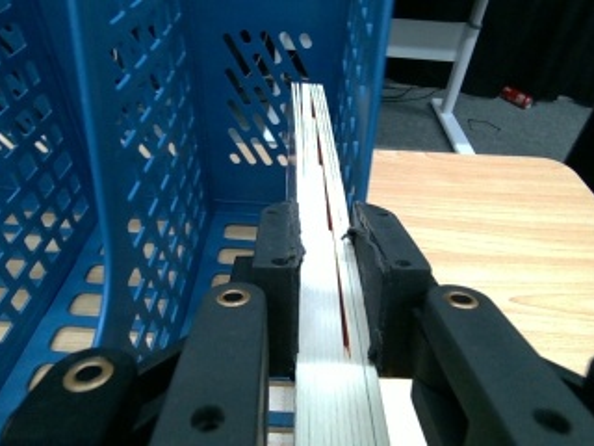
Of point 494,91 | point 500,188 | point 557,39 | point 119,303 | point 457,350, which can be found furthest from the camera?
point 494,91

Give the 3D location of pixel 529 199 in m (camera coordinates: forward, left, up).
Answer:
(0.341, -0.196, 0.020)

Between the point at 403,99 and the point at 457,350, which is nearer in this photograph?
the point at 457,350

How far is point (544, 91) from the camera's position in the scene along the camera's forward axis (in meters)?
1.820

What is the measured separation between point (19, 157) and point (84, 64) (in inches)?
4.97

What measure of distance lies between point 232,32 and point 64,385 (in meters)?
0.201

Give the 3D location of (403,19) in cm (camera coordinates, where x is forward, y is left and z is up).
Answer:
(160.0, -42.3, 80.8)

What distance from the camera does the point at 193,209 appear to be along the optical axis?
0.248 metres

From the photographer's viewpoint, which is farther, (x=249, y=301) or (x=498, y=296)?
(x=498, y=296)

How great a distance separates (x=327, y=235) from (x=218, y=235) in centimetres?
18.2

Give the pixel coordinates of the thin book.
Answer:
[320,214]

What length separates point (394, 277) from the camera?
0.253 ft

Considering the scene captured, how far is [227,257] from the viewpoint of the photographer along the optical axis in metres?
0.275

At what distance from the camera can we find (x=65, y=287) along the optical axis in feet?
0.814

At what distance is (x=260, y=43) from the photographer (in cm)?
21.7

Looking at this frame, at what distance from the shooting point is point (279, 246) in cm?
8.5

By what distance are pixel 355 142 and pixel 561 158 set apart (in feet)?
5.569

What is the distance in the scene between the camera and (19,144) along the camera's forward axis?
0.666 ft
